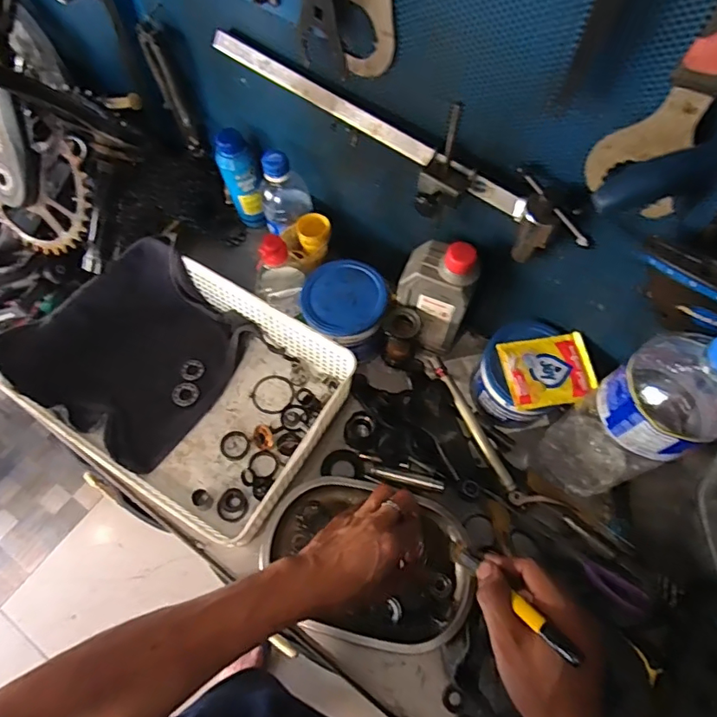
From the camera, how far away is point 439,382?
24.63 inches

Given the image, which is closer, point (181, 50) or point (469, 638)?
point (469, 638)

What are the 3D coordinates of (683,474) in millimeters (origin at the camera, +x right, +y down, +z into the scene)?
(298, 107, 466)

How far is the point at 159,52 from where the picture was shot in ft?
1.998

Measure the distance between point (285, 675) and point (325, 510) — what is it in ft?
2.879

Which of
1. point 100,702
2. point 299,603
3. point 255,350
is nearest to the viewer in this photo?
point 100,702

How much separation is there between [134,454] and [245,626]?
0.833 feet

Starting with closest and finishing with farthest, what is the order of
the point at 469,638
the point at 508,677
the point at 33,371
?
the point at 508,677 < the point at 469,638 < the point at 33,371

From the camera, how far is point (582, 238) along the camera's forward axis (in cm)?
42.4

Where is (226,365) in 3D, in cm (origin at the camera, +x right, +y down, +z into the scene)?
(-16.8, 0.9, 64.5)

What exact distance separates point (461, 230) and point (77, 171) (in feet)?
1.206

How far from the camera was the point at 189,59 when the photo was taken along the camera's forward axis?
2.042 ft

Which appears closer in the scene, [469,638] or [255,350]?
[469,638]

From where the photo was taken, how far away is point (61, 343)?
584 mm

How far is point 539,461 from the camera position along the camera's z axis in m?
0.601

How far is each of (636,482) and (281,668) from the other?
3.386 feet

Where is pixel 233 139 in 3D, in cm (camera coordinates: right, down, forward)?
(-15.4, -27.0, 62.6)

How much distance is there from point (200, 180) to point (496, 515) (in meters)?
0.613

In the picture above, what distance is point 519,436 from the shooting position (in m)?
0.625

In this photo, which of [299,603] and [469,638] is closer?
[299,603]

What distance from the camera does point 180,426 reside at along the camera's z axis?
0.615 metres

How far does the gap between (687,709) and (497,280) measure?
446 millimetres

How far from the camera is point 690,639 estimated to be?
1.645 feet
